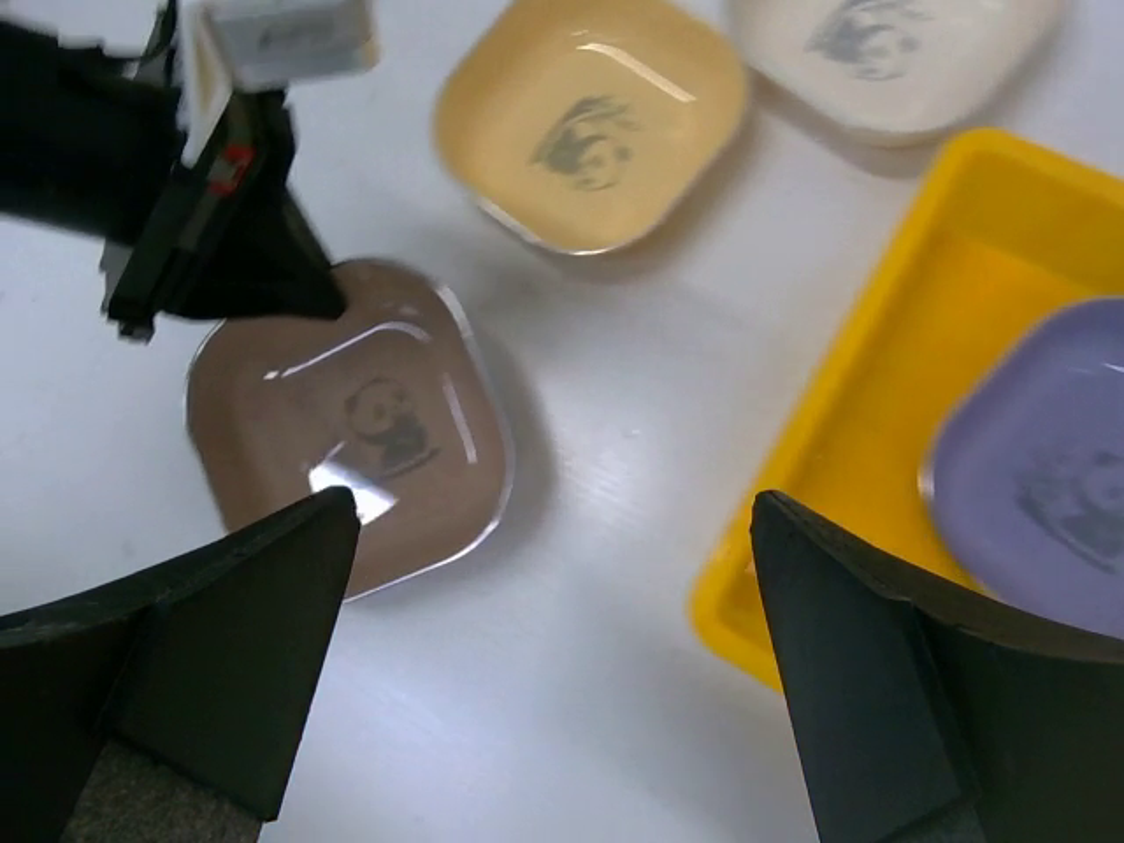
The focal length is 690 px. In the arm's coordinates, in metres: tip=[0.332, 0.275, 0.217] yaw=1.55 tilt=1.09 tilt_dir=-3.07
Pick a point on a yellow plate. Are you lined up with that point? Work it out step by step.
Yellow plate: pixel (1012, 232)
Where the gripper would land if lowered vertically: (638, 540)
Offset right in the image: about 0.177 m
Offset up in the image: about 0.139 m
Image right, in the arm's axes = (cos(yaw), sin(yaw)) = (cos(1.55), sin(1.55)) = (0.021, 1.000)
Image up, in the arm's axes = (-sin(yaw), cos(yaw)) = (-1.000, 0.021)
Move = offset right * image right + offset up * image up = 0.177 * (0.021, 1.000) + 0.139 * (-1.000, 0.021) = (-0.135, 0.180) m
Target = tip + move = (0.332, 0.275) + (-0.135, 0.180) = (0.197, 0.455) m
Distance to move = sqrt((-0.135)^2 + 0.180^2) = 0.225 m
Lined up (within 0.02 m)? 0.225 >= 0.02, so no
